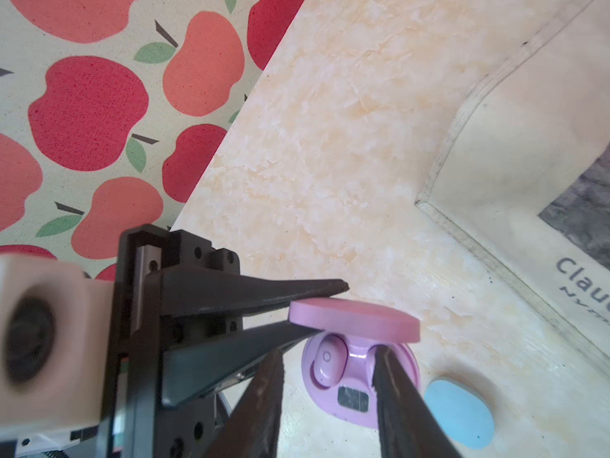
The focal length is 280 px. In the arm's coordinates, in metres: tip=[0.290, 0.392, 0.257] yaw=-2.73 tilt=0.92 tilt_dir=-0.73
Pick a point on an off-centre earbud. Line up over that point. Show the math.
Off-centre earbud: at (330, 359)
Spot straight below the gripper: (437, 332)
Gap right in the image ≈ -0.013 m
Gap up in the image ≈ -0.002 m
Image right, in the arm's axes = (cos(yaw), sin(yaw)) = (cos(-2.73), sin(-2.73)) = (-0.916, -0.400)
Image up, in the arm's axes = (-sin(yaw), cos(yaw)) = (0.400, -0.916)
Move = gap right * image right + gap up * image up = -0.013 * (-0.916, -0.400) + (-0.002) * (0.400, -0.916) = (0.011, 0.007) m
Target = tip + move = (0.290, 0.392) + (0.011, 0.007) = (0.301, 0.399) m
Distance to move = sqrt(0.011^2 + 0.007^2) = 0.013 m
Already lined up (within 0.02 m)? 0.013 < 0.02, so yes
